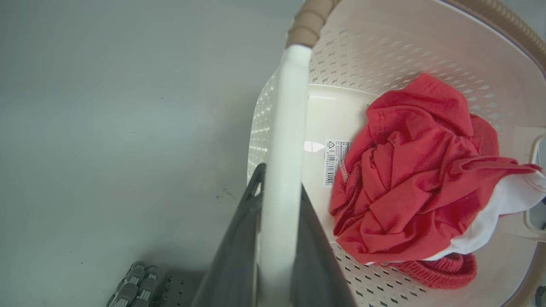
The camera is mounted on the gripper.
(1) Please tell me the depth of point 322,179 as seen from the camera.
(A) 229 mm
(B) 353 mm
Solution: (A)
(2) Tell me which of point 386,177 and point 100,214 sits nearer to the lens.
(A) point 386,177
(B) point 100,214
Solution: (A)
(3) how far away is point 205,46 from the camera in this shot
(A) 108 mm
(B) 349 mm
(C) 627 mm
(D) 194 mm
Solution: (B)
